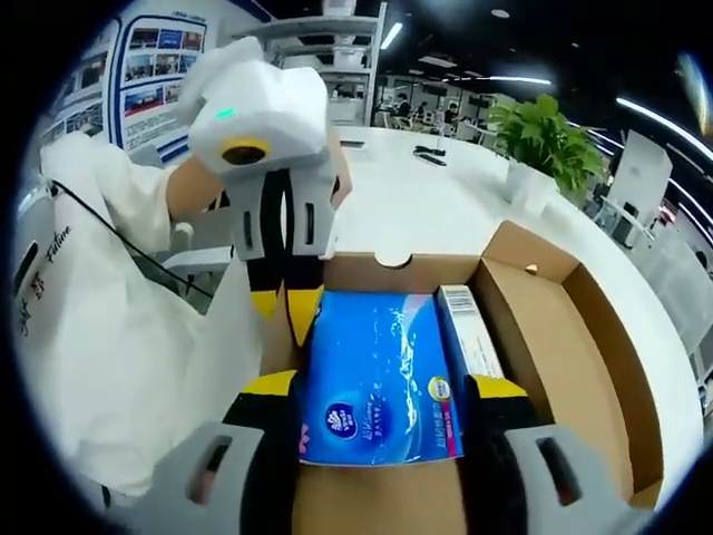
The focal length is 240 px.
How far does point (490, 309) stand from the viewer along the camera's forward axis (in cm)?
16.4

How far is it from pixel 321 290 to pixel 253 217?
6.9 centimetres

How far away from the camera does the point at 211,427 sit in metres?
0.05

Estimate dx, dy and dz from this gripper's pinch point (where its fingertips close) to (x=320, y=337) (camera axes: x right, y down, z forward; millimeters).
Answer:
(-50, -11, 26)

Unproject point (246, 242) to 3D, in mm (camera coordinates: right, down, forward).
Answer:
(-87, -20, 141)

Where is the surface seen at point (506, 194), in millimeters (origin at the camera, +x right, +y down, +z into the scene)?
(376, -224, 577)

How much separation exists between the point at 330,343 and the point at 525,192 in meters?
0.60

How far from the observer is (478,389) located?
3.40 inches

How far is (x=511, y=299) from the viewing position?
0.500ft

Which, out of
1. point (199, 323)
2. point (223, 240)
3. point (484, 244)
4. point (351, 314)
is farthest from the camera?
point (223, 240)

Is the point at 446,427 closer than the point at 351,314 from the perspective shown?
Yes

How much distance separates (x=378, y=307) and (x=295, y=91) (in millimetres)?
152

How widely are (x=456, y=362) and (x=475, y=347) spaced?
1.7 cm

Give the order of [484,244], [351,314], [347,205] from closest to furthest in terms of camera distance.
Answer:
[351,314], [484,244], [347,205]

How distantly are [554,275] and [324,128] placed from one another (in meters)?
0.27

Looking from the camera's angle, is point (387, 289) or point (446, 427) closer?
point (446, 427)

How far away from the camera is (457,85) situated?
150.89 inches

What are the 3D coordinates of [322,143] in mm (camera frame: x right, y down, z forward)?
(-29, -70, 112)

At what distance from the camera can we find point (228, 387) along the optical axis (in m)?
0.16

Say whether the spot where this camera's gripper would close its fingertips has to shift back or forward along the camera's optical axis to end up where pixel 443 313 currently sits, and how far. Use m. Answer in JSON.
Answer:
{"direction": "forward", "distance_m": 0.051}

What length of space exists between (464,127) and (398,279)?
17.805 feet

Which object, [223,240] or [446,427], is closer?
[446,427]

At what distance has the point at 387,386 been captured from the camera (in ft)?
0.42

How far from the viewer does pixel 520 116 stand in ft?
1.33

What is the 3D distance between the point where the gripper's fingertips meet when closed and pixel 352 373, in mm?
27

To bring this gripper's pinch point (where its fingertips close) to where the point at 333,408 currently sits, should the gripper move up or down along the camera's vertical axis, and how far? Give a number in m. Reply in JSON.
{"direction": "down", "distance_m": 0.021}

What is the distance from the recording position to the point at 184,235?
613 mm
